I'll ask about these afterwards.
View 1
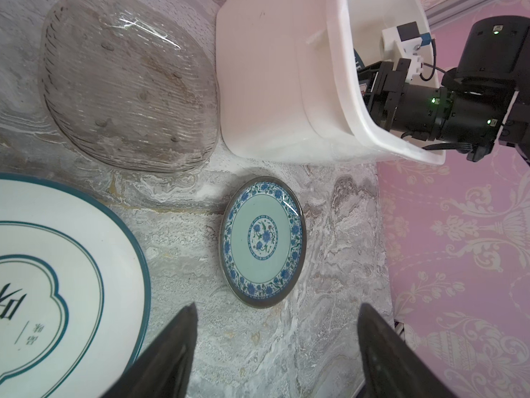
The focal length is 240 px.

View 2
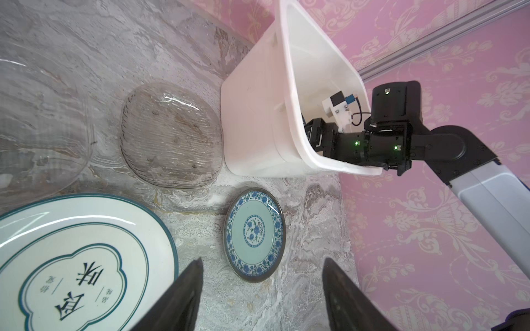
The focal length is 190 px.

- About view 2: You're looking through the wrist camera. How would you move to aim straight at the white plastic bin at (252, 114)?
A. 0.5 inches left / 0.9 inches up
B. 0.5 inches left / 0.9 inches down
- A.
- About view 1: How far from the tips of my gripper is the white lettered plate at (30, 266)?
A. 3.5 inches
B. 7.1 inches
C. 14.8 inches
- B.
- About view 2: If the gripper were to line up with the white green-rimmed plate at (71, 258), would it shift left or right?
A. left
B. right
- A.
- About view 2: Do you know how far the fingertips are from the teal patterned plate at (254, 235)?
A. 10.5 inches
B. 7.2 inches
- A.
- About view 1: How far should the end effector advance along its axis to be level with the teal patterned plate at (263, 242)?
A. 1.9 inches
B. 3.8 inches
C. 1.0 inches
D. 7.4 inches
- D.
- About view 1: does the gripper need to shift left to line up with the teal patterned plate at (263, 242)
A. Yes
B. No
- A.
